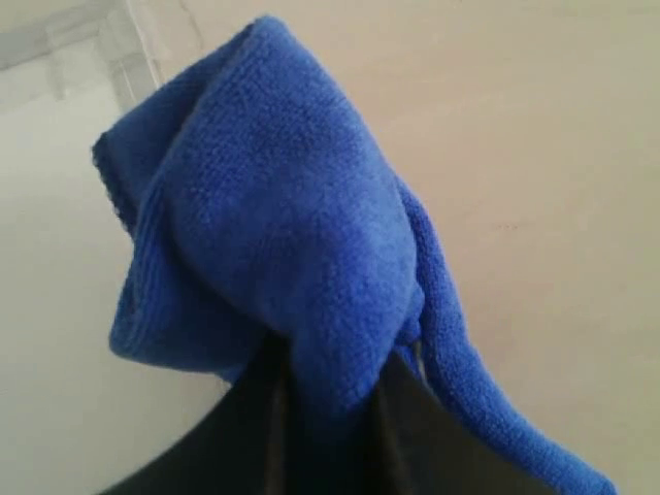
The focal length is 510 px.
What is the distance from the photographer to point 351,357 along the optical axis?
0.291ft

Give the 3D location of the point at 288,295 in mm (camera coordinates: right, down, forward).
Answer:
(-8, 13, 98)

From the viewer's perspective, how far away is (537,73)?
18.6 centimetres

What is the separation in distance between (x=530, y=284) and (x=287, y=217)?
0.352ft

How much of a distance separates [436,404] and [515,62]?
0.476 feet

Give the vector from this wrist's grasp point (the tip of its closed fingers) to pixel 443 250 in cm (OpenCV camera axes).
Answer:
(4.1, -2.3, 5.8)

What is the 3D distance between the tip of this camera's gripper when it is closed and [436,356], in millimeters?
26

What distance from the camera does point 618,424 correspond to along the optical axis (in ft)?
0.54

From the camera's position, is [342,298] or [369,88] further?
[369,88]

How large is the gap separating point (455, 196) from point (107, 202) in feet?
0.41

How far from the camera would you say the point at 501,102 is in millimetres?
185

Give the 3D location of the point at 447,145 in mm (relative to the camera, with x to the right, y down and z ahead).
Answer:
(43, -29, 184)

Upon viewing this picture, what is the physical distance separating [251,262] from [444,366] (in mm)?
53

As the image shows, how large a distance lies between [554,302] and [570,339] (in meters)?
0.01

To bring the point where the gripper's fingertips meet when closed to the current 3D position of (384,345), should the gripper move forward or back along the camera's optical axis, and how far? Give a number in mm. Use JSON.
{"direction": "back", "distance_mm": 26}

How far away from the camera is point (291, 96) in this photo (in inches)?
4.36

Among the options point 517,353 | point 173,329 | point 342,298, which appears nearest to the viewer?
point 342,298

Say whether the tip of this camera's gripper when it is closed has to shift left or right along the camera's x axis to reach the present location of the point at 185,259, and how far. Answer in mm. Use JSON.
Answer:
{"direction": "left", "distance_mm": 31}

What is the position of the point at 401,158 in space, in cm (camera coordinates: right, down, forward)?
(2.7, -2.4, 18.4)

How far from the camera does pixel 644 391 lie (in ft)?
0.54

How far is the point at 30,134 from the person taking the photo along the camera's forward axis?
7.70 inches

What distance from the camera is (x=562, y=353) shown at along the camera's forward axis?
0.554 feet

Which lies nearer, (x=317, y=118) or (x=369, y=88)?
(x=317, y=118)

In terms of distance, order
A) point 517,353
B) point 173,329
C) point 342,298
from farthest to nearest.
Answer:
point 517,353 → point 173,329 → point 342,298

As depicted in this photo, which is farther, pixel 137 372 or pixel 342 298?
pixel 137 372

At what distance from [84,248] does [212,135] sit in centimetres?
10.6

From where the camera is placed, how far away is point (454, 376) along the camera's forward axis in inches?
4.73
